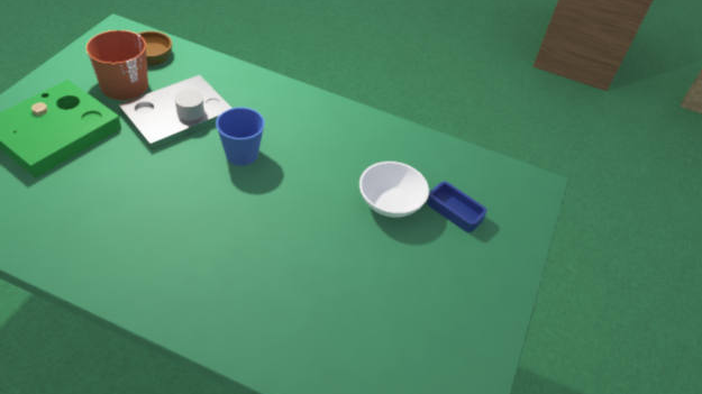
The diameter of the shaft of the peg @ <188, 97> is 5 cm.
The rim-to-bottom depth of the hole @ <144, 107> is 1 cm.
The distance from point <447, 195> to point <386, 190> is 11 cm.
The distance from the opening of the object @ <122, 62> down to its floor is 9 cm.
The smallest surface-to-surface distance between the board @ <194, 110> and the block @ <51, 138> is 2 cm.
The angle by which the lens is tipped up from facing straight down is 42°.
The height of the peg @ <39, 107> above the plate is 1 cm.
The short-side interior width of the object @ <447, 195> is 4 cm.
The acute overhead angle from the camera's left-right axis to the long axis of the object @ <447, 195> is 42°.
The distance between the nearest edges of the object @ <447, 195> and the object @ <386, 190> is 1 cm.
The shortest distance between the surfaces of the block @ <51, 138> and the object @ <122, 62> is 4 cm.
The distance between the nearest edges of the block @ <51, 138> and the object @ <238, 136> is 20 cm.
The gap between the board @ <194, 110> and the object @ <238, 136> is 6 cm.
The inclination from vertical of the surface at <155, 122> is 90°.
